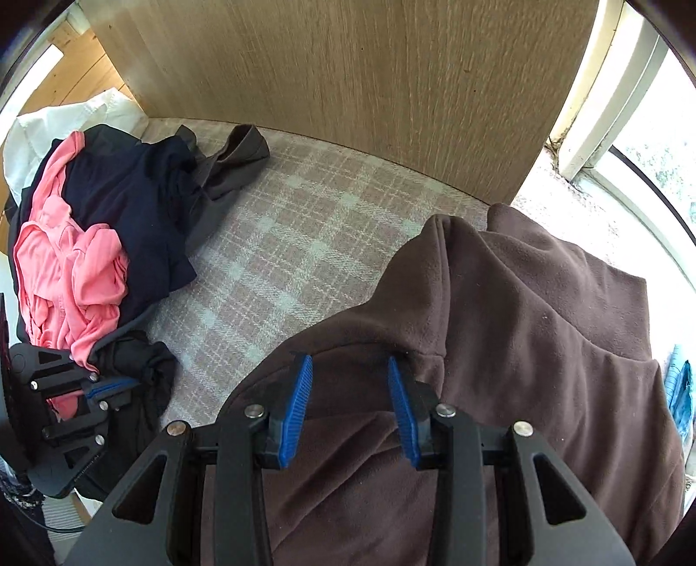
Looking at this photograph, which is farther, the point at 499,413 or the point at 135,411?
the point at 135,411

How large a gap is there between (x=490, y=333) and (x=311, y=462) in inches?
4.47

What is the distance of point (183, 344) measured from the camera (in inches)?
7.06

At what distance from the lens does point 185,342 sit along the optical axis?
0.589 ft

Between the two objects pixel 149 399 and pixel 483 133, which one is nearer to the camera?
pixel 483 133

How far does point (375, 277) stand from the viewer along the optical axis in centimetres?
16.8

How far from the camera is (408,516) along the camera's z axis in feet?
0.37

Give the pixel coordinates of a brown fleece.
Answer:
(522,326)

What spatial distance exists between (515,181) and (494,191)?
0.72 inches

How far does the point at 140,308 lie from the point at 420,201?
210mm

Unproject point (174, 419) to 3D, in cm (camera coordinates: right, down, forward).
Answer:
(-14.0, 10.2, 16.8)

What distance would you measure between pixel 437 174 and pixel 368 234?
0.211 ft

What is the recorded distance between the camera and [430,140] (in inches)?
5.60

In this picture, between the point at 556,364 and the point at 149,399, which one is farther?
the point at 149,399

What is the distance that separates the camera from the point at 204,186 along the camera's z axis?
17.2 cm

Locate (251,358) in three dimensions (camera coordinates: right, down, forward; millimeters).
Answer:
(-64, 43, 168)

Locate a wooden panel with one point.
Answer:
[348,87]

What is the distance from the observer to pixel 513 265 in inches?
4.71

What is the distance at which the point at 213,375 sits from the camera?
0.556ft
